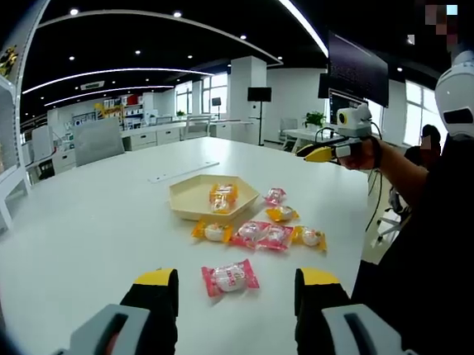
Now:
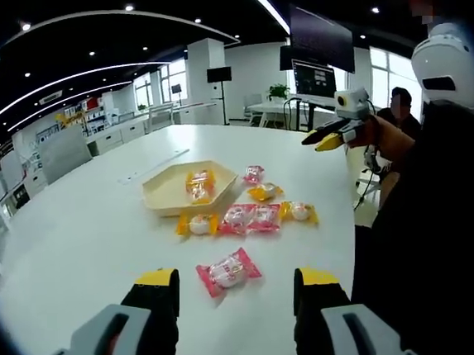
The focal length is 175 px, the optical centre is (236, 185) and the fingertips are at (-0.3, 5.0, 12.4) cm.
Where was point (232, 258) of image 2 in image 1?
[236, 267]
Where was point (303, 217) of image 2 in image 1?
[312, 243]
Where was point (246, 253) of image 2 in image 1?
[250, 265]
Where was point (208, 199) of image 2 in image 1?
[227, 210]
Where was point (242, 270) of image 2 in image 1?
[243, 278]
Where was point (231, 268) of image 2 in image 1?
[233, 274]
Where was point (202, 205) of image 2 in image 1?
[220, 215]
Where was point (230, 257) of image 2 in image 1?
[234, 265]
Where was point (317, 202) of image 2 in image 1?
[327, 230]
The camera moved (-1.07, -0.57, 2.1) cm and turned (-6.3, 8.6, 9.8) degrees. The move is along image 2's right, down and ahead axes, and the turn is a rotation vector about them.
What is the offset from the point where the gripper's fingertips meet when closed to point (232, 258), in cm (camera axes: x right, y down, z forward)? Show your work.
Match in image 1: (236, 267)
Lens distortion: too large to triangulate
Estimated depth ≈ 20.2 cm
Right of the camera ≈ -0.4 cm
Down from the camera ≈ 9.0 cm
From the fingertips = (right, down, depth) − fingertips = (-0.4, 9.0, 20.2) − (-0.3, 5.0, 12.4) = (-0.1, 4.0, 7.8) cm
Is that point where the fingertips would close? no
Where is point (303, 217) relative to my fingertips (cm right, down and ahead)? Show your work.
Match in image 1: (312, 243)
Lens distortion: too large to triangulate
Estimated depth ≈ 27.5 cm
Right of the camera ≈ 11.2 cm
Down from the camera ≈ 5.4 cm
From the fingertips = (right, down, depth) − fingertips = (11.2, 5.4, 27.5) − (-0.3, 5.0, 12.4) = (11.5, 0.4, 15.1) cm
Is that point where the fingertips would close? no
